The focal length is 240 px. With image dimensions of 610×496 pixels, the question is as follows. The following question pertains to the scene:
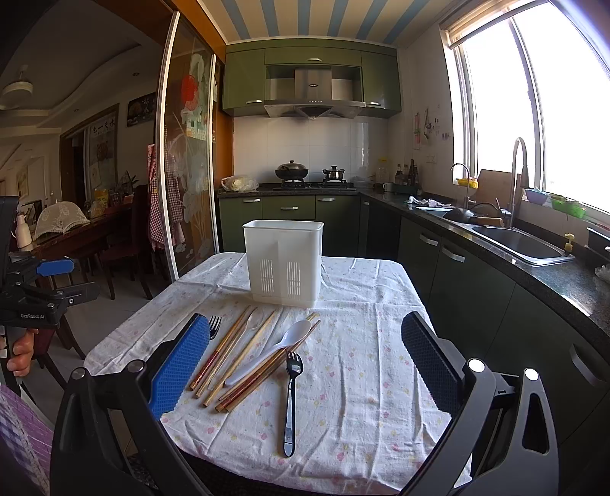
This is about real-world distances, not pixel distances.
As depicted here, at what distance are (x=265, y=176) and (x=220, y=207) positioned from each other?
700mm

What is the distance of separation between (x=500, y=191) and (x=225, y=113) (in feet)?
8.017

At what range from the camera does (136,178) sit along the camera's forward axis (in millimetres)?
2398

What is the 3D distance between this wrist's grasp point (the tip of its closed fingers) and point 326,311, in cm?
32.1

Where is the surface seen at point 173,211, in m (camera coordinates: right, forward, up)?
(-0.800, 1.287, 0.250)

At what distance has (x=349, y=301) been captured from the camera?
0.468 metres

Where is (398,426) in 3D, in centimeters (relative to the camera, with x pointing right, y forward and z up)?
(10.9, 19.7, -19.9)

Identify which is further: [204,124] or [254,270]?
[204,124]

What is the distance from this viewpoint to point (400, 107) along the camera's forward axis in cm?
187.5

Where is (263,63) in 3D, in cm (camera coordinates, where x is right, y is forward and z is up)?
(-38.0, 170.7, 182.8)

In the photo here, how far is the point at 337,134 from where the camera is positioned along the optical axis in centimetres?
233.1

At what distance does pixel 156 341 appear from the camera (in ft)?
1.085

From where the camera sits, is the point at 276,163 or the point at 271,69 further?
the point at 276,163

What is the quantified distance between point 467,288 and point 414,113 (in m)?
1.885

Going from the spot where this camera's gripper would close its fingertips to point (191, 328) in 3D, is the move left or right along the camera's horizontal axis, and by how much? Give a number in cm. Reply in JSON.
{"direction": "left", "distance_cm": 5.1}

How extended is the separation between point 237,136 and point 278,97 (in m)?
0.625

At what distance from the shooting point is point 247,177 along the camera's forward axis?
205.9 cm

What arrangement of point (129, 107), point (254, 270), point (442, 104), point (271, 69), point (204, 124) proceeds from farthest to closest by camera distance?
point (129, 107) → point (271, 69) → point (204, 124) → point (442, 104) → point (254, 270)

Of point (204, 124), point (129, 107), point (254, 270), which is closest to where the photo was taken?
point (254, 270)

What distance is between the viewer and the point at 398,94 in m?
1.820

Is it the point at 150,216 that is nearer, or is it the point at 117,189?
the point at 150,216

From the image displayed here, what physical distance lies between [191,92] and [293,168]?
1158mm

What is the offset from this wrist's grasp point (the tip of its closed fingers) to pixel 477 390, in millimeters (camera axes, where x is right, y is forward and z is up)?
(54, -80, -7)

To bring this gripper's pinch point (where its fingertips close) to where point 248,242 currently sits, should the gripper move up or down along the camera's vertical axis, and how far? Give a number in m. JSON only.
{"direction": "up", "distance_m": 0.055}

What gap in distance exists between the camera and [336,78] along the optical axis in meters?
2.042

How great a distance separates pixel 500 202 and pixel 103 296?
3.143m

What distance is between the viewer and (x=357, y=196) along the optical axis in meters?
2.012
